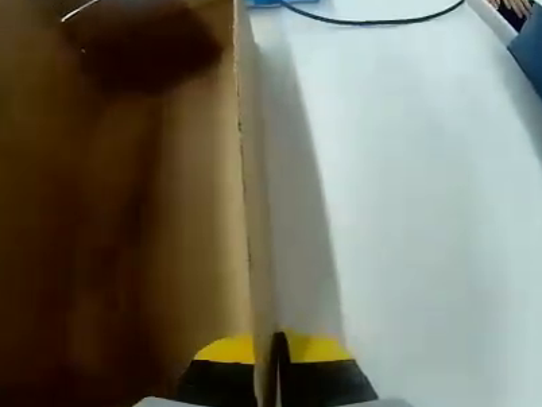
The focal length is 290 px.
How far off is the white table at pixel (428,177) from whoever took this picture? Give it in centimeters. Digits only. 15.6
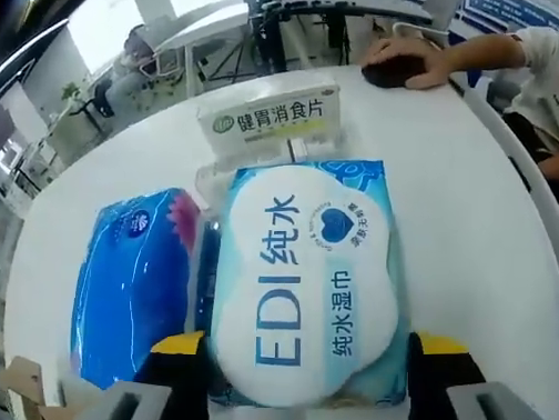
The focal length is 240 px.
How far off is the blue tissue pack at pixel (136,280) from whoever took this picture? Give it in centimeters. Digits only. 11.2
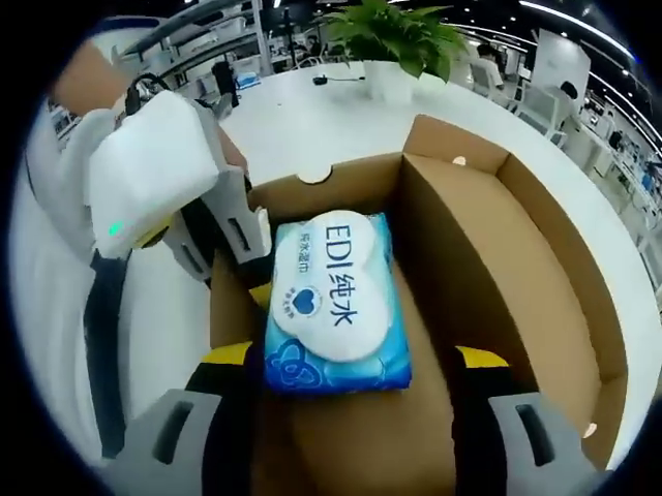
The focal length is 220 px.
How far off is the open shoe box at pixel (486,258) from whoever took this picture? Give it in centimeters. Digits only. 10.7
